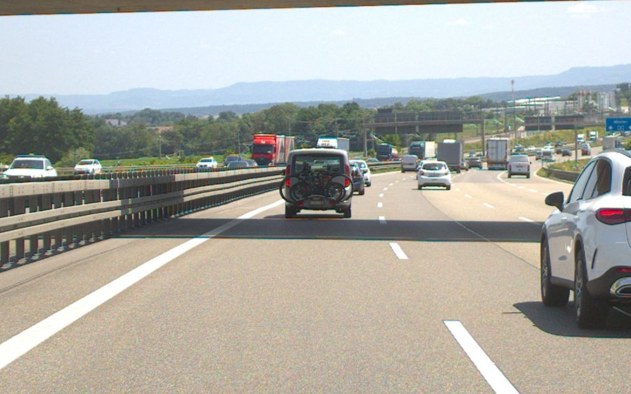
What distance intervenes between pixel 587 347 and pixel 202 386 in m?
4.22

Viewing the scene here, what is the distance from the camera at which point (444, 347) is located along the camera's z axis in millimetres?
16294

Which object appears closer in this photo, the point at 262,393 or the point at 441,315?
the point at 262,393

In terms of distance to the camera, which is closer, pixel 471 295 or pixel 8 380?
pixel 8 380

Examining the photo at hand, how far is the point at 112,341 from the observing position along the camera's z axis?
54.1 ft

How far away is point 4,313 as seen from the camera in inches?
765

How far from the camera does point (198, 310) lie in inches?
777

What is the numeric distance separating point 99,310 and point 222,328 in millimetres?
1977

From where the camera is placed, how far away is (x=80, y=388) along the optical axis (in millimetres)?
13398

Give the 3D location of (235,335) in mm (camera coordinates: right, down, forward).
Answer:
(-686, 1175, 17207)

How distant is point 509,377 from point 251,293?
8759mm

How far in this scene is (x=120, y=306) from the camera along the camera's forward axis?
66.7ft

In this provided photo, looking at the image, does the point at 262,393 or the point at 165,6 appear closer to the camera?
the point at 262,393

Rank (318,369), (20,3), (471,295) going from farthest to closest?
(20,3) > (471,295) > (318,369)

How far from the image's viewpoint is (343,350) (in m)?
16.0

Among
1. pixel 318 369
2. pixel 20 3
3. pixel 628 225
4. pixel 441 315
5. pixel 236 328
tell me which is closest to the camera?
pixel 318 369

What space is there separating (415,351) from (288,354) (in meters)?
1.10

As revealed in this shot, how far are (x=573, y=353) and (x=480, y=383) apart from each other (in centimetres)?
234

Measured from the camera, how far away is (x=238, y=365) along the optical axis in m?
14.7

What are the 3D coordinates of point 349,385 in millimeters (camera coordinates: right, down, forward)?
(232, 1260, 13576)

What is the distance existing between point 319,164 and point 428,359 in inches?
1397

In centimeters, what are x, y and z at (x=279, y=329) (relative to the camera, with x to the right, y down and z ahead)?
(-32, 117, 1794)

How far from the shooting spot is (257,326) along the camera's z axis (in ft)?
59.5
